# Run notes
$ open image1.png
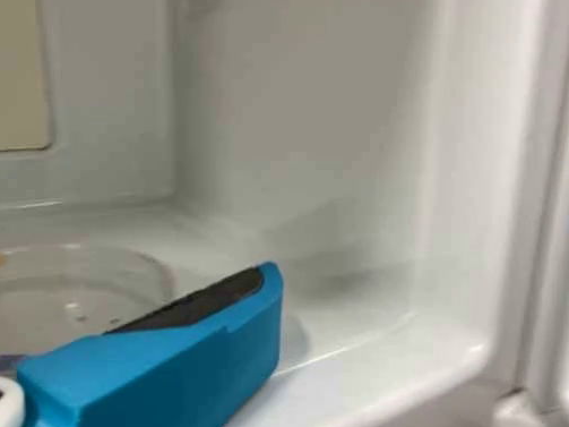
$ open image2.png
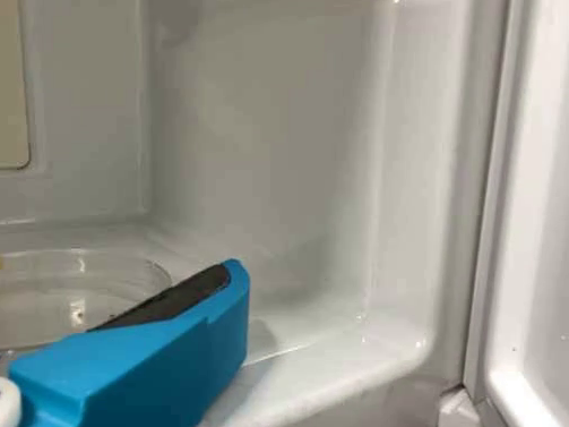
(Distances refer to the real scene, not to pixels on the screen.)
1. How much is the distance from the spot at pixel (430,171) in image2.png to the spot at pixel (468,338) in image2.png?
Roughly 0.048 m in a straight line.
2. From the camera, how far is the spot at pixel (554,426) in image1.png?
About 0.134 m from the camera.
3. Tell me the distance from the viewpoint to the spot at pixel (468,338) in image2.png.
Depth: 0.143 m.
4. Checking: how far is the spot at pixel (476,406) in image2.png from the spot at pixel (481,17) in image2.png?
roughly 0.100 m
